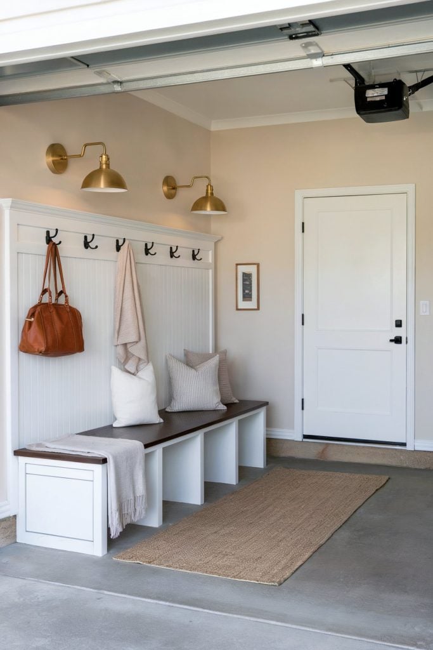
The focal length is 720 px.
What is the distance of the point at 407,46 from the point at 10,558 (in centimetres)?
306

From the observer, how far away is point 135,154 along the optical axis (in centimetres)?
516

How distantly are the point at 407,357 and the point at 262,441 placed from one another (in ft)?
4.39

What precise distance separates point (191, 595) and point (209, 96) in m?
3.74

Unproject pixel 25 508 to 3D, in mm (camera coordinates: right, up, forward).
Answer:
(-1036, -997, 3896)

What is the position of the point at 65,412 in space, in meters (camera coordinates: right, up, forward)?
(-0.90, -0.53, 4.29)

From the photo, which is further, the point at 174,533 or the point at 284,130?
the point at 284,130

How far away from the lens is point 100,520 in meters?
3.69

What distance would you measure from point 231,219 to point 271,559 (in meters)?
3.40

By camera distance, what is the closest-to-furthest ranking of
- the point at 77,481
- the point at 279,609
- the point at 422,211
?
the point at 279,609 < the point at 77,481 < the point at 422,211

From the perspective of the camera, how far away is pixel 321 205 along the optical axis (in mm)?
5977

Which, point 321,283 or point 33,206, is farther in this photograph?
point 321,283

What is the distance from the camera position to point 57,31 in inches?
109

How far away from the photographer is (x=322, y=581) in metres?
3.39

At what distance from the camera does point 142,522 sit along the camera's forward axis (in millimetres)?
4234

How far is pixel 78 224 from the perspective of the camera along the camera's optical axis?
173 inches

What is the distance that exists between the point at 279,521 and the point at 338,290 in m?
2.29

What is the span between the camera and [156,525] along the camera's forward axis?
4191mm

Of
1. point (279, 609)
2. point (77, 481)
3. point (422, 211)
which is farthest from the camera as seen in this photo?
point (422, 211)

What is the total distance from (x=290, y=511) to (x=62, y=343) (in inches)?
70.0

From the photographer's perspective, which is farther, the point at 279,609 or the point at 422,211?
the point at 422,211

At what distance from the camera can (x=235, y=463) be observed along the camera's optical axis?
516cm

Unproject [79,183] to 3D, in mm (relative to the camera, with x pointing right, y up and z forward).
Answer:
(-862, 888, 4516)
